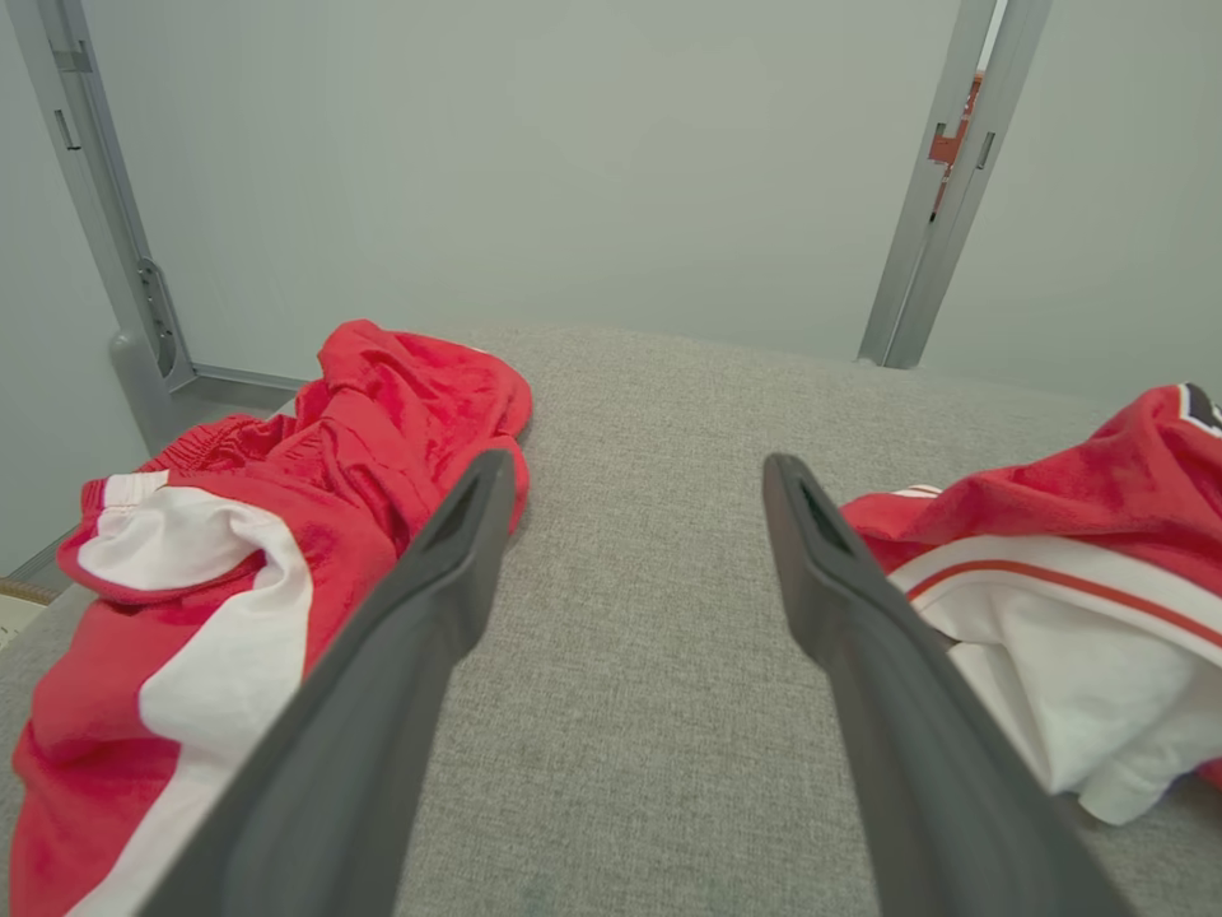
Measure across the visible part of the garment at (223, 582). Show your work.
True size ≈ 26.0 cm
Edges: (24, 784), (458, 345)
Apparent size = √((458 - 24)² + (784 - 345)²) = 617 px
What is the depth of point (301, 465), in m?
0.25
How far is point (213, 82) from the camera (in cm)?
71.4
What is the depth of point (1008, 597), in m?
0.20
